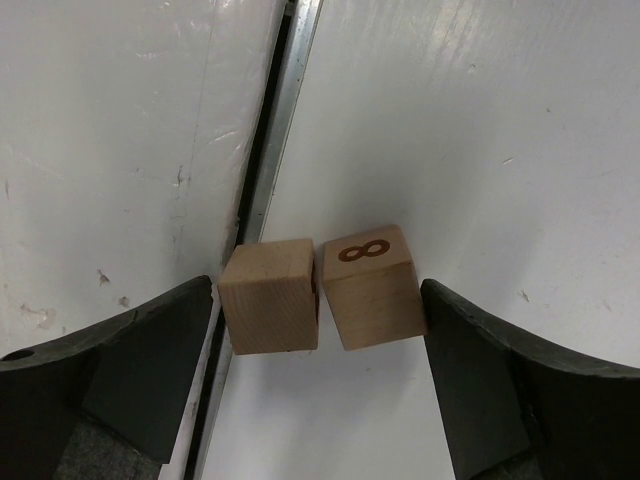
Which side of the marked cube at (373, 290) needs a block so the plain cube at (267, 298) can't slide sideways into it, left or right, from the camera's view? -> Left.
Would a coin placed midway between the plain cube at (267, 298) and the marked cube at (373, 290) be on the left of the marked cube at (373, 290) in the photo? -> Yes.
